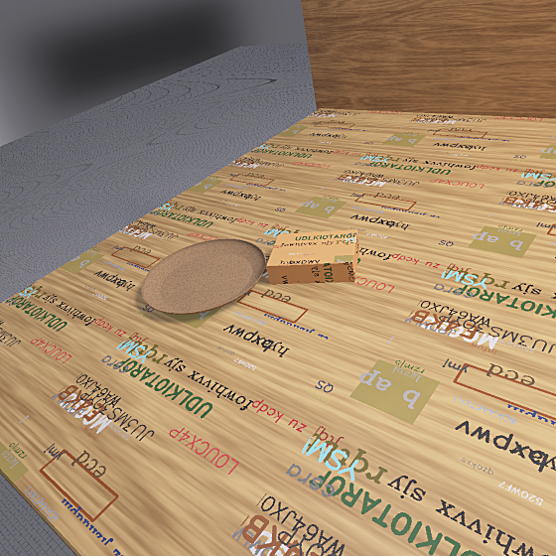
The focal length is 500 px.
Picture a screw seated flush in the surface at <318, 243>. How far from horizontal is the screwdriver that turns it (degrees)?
90

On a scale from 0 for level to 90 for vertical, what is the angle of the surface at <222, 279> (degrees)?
0

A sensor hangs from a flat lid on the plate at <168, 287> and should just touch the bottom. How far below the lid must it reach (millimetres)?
12

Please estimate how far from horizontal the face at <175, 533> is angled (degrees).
0

